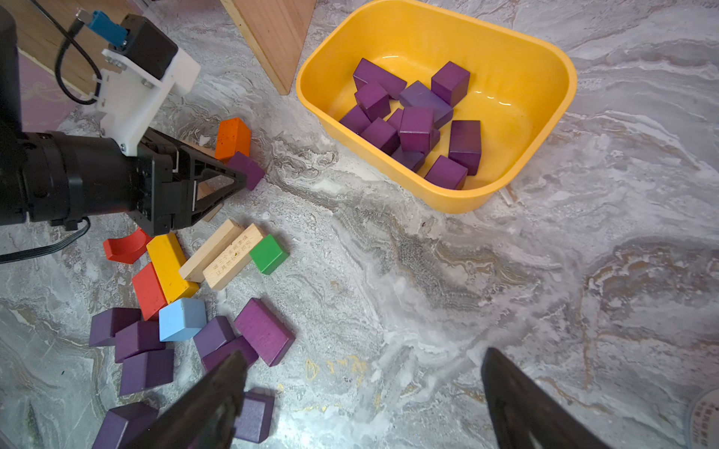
Q1. find the forward offset of the yellow-orange storage bin at (525, 77) from the fingertips along the approach axis
A1. 8.4 inches.

Q2. To center the yellow-orange storage bin at (525, 77) on the gripper's axis, what sideways and vertical motion is required?
A2. 6.2 inches to the right; 3.7 inches up.

